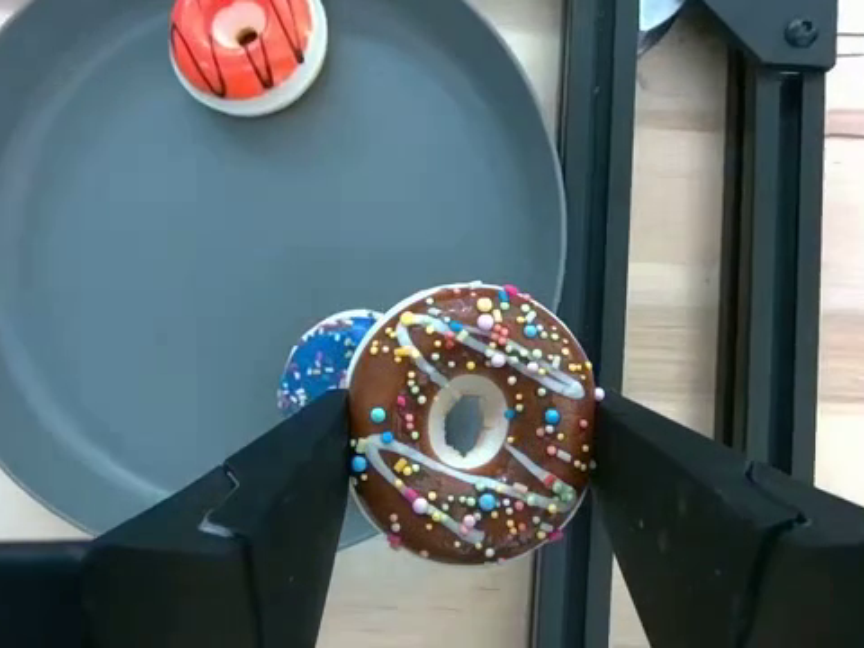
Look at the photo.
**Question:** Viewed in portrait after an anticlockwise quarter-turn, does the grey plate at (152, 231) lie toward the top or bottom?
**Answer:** Bottom.

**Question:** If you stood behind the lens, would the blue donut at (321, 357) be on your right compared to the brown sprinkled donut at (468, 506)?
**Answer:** No.

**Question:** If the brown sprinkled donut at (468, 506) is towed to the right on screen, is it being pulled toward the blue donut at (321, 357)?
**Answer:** No.

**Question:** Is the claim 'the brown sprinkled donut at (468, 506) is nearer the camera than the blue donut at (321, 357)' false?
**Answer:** No.

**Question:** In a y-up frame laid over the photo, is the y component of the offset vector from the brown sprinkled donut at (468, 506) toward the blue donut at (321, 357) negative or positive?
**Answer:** Positive.

